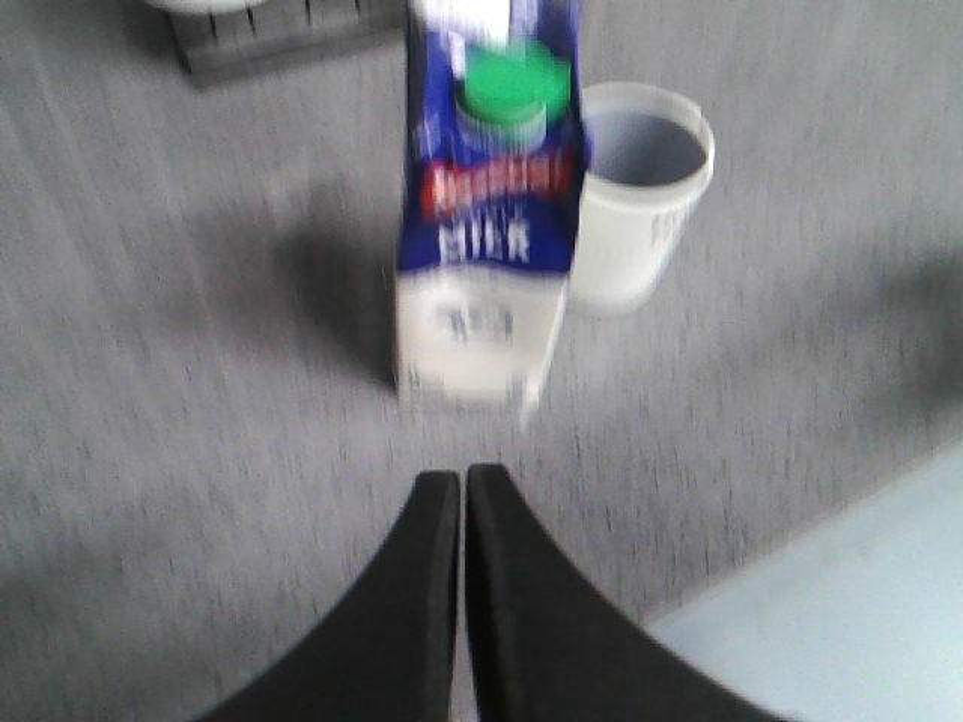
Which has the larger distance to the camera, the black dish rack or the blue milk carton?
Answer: black dish rack
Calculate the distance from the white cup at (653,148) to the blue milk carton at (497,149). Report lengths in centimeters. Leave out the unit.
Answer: 18.9
